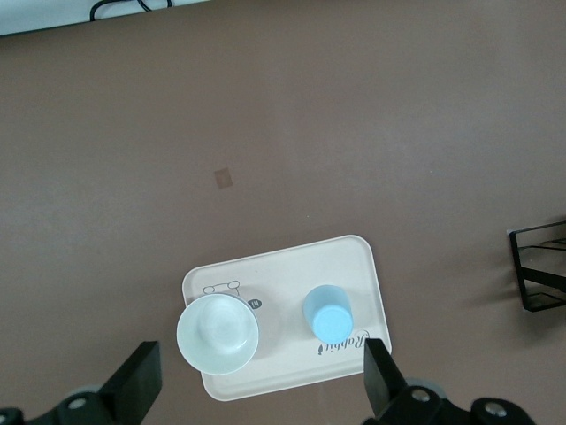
[request] Consider the light blue cup. Is the white bowl near [218, 333] to its right or its left in the image? Answer in JSON.
[reply] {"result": "left"}
[request] Relative to the photo, should the white bowl near [218, 333] be pushed down or up so it arrives at the tray near [292, 266]? Answer in JSON.
[reply] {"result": "up"}
[request] Is the 30 centimeters finger gap too small to fit the white bowl near [218, 333]? Answer in JSON.
[reply] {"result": false}
[request] Hey, how would you shift the light blue cup near [329, 312] so it ends up where the tray near [292, 266] is? Use the camera's left/right, up/down and forward/back. Answer in centimetres. Use signs: + is right and up and forward. Answer in JSON.
[reply] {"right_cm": -4.9, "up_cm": 4.9, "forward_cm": 8.4}
